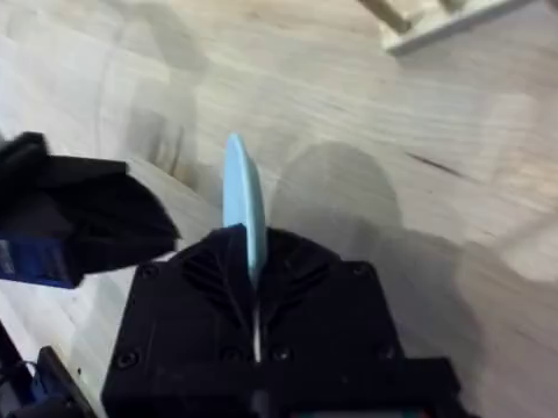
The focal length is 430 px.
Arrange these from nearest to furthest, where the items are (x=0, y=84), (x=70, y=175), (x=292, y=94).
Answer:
(x=70, y=175), (x=292, y=94), (x=0, y=84)

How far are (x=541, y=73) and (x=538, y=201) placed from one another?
0.060 meters

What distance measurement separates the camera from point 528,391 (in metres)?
0.213

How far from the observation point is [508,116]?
8.41 inches

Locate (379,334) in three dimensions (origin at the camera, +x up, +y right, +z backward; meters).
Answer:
(-0.035, 0.027, -0.120)

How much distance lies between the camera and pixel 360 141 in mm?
262

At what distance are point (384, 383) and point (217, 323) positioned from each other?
4.9 centimetres

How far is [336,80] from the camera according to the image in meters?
0.271

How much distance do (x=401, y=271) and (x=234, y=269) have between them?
0.131 m

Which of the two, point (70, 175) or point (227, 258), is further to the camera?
point (70, 175)

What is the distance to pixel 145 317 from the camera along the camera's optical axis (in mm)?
126

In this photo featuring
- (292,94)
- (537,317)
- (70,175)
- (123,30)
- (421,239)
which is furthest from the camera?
(123,30)

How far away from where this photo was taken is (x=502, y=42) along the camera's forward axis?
21.4 centimetres

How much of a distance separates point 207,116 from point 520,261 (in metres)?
0.242

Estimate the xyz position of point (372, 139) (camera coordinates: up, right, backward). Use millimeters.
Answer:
(41, 55, -258)

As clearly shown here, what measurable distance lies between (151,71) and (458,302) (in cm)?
32.4

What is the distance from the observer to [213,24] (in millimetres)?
340

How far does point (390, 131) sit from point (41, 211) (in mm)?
205

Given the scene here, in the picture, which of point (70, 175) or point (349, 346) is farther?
point (70, 175)

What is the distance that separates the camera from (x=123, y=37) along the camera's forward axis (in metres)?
0.422

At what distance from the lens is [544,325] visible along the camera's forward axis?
0.682 feet

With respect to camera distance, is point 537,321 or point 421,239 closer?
point 537,321

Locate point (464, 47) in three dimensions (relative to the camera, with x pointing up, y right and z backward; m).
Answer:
(0.084, 0.095, -0.225)
